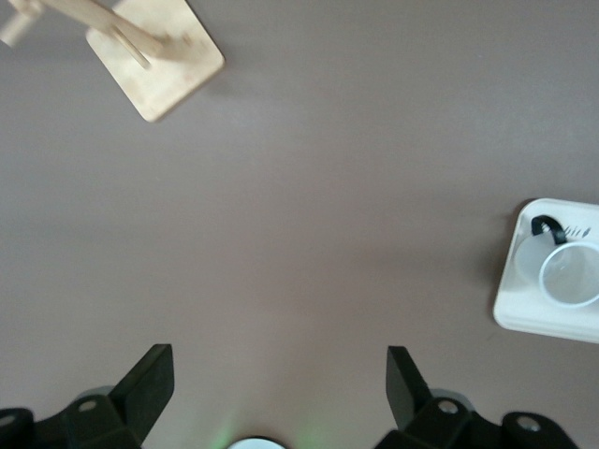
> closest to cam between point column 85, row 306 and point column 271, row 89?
Point column 271, row 89.
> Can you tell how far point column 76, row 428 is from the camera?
Approx. 94 mm.
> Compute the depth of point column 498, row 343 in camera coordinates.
Approx. 615 mm.
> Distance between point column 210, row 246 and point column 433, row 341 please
Approx. 418 mm.
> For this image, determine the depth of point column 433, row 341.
Approx. 623 mm.
